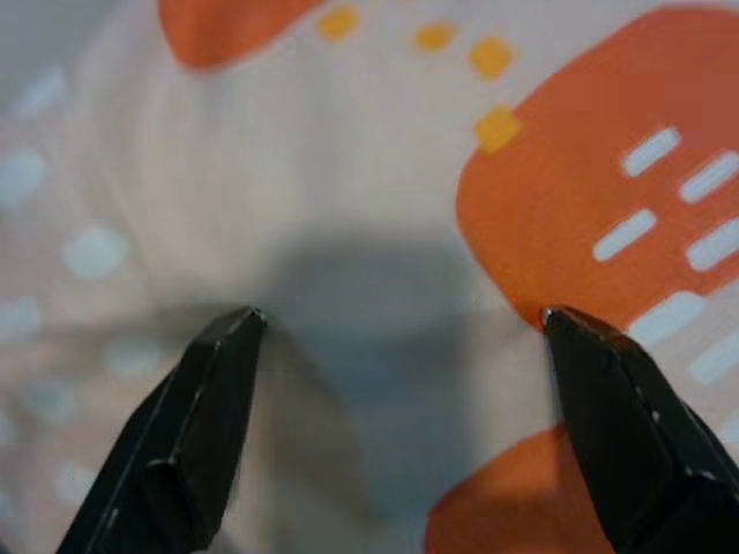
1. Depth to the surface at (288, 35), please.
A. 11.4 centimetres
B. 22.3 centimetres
A
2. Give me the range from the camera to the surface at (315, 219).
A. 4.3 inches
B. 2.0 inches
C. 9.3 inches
A
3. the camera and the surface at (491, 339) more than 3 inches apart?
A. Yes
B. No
A
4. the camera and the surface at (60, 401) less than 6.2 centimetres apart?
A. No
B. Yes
A
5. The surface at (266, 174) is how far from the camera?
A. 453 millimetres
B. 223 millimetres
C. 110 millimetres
C
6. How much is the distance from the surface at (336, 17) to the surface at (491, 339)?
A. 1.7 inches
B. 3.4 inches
B
